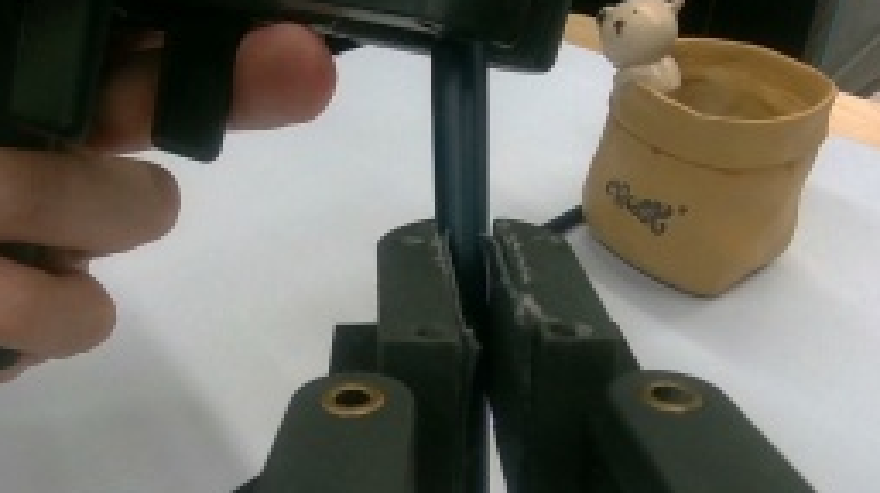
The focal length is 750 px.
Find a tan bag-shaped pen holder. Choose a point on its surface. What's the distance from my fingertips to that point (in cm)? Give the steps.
Where the fingertips would meet: at (472, 351), depth ≈ 11.2 cm
Tan bag-shaped pen holder: at (710, 145), depth ≈ 25.5 cm
Forward = object depth − fingertip depth = 25.5 − 11.2 = 14.3 cm
Right of the fingertips ≈ 9.3 cm
Down from the fingertips ≈ -6.2 cm
Distance = √(forward² + right² + down²) = √(14.3² + 9.3² + (-6.2)²) = 18.1 cm
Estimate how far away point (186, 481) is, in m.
0.24
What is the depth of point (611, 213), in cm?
30.4
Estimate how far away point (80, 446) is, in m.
0.25
